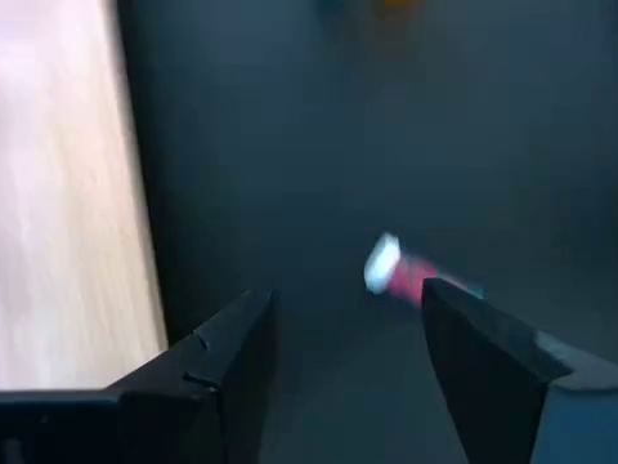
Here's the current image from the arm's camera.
Is the arm lined up on the red bottle @ (407, 273), give or take 40 mm? Write 1 for yes and 0 for no. 0
Along the gripper's axis, how far is the red bottle @ (407, 273) ahead of the jaws? In millimetres, please. Leave out the unit. 127
